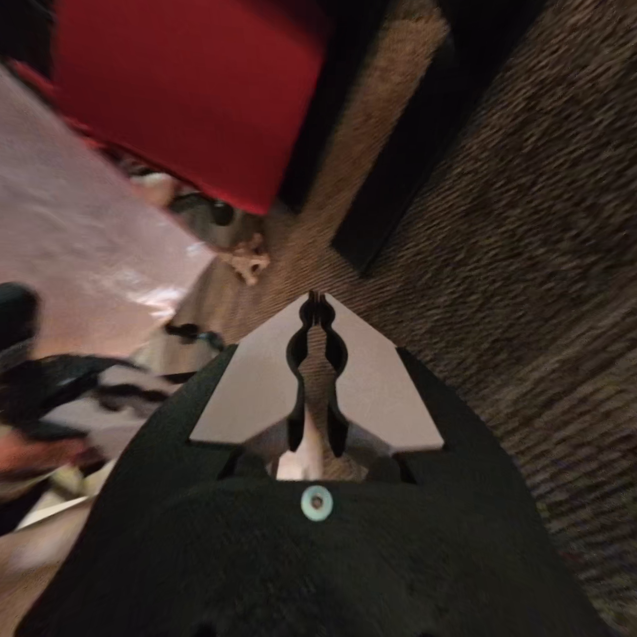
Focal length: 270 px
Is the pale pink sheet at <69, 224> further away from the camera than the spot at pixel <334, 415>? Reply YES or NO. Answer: YES
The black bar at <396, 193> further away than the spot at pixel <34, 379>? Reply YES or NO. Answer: YES
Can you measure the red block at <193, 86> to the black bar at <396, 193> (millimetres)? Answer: 279
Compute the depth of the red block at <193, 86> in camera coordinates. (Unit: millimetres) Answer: 325
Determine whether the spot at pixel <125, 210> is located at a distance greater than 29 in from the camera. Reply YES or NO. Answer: NO
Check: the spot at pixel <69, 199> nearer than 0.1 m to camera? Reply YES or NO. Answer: NO
